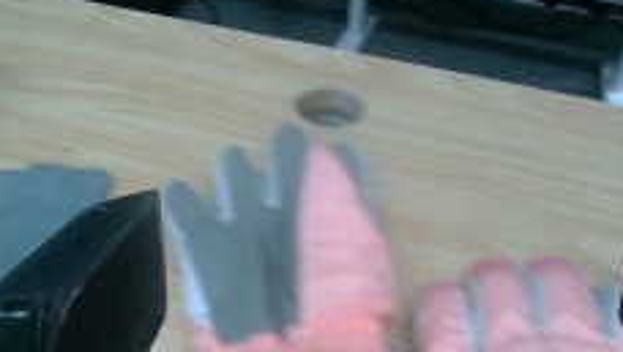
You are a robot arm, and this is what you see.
depth from camera for the grey palm at <285, 282>
(in cm) A rough figure will do. Digits only.
26
Work out how far the point at <416, 178> is from the grey palm at <285, 282>. (in cm) A rough figure will do. Digits only.
15
How much distance separates the camera from the point at <291, 219>? (in cm) A rough figure will do. Digits only.
29
